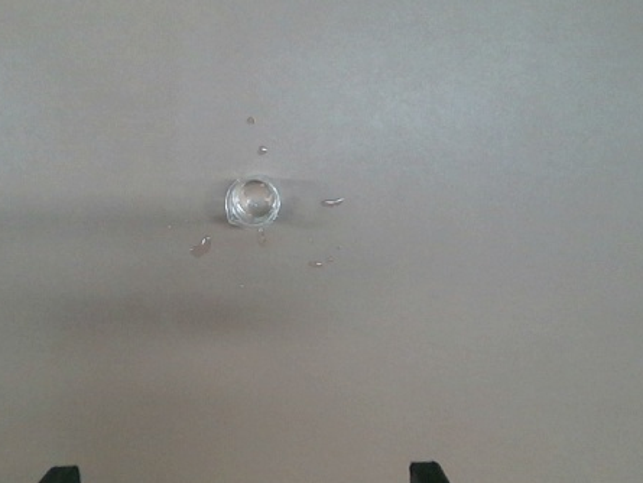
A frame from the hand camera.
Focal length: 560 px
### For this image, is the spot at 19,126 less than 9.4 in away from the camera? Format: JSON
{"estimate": false}

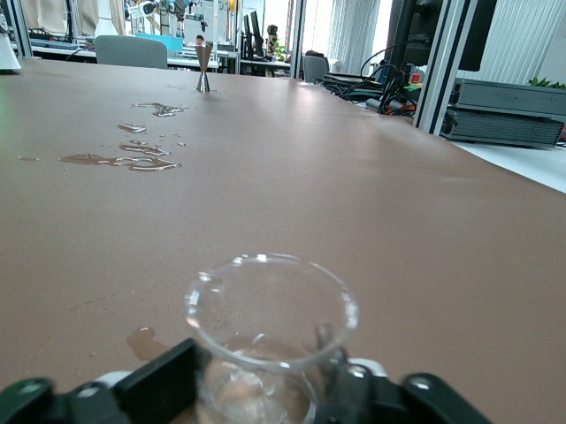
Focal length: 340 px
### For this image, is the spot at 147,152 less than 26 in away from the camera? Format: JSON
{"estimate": true}

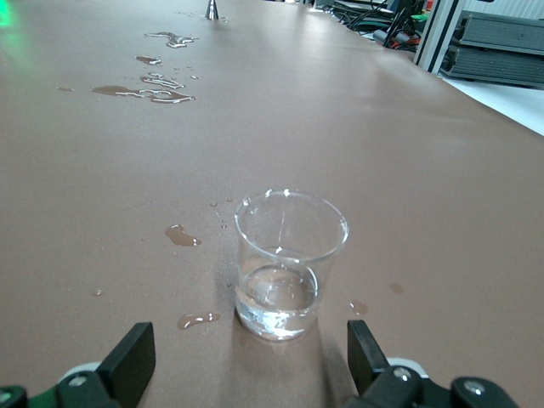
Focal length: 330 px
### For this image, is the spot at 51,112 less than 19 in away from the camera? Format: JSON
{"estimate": true}

